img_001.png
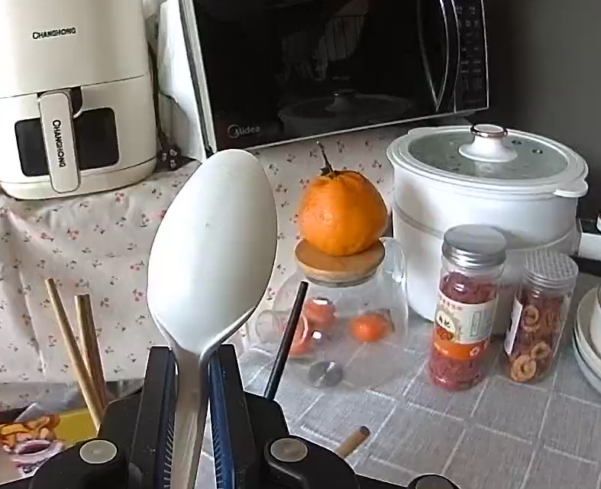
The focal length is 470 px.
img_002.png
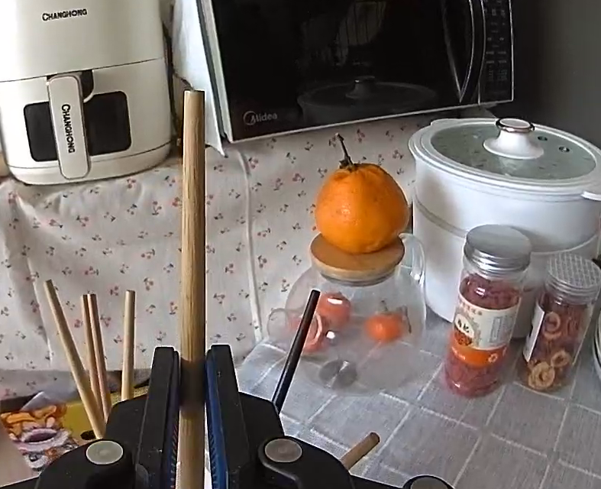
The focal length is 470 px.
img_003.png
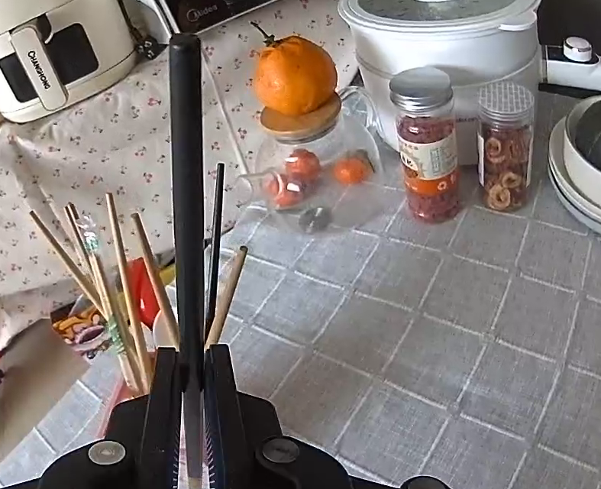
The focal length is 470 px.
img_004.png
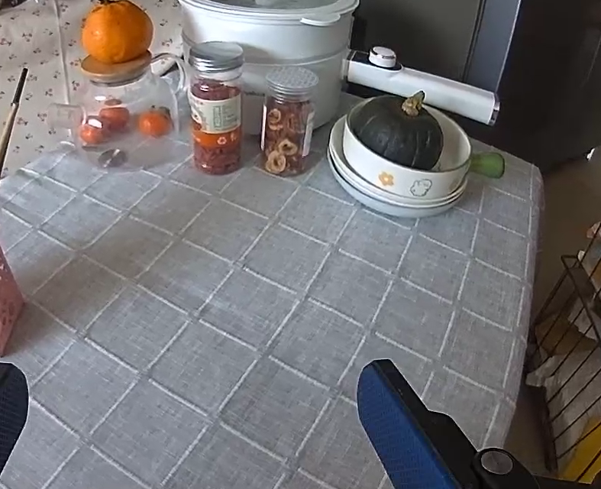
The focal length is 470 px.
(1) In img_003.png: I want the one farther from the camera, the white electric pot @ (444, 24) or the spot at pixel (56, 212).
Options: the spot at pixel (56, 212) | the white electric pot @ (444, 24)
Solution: the spot at pixel (56, 212)
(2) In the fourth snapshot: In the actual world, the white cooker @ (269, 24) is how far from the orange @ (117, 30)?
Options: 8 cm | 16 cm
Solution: 16 cm
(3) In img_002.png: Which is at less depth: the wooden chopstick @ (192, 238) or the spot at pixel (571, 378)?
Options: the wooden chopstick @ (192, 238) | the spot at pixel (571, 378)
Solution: the wooden chopstick @ (192, 238)
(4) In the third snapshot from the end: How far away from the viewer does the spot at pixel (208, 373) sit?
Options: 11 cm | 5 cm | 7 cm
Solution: 11 cm
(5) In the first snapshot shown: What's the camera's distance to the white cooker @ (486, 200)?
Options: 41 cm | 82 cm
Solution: 41 cm
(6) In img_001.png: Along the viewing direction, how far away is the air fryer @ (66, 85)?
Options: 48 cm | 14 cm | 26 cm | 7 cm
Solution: 48 cm
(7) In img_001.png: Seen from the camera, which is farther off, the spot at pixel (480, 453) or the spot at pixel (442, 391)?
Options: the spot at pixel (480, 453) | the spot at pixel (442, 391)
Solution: the spot at pixel (442, 391)
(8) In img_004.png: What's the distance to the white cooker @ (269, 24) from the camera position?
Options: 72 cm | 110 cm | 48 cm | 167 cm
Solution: 48 cm
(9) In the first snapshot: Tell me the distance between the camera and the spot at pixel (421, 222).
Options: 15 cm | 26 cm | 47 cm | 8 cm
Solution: 47 cm
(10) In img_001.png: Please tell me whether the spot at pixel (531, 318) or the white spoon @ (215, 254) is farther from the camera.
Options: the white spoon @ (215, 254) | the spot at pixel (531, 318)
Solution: the spot at pixel (531, 318)
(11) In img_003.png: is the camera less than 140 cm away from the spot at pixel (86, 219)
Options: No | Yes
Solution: Yes
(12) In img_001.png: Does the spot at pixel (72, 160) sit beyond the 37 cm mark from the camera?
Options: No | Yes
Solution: Yes
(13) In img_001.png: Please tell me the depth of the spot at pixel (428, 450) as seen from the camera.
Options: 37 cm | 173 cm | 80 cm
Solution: 37 cm
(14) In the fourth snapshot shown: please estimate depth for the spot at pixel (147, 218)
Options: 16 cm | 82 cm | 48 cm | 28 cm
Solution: 48 cm
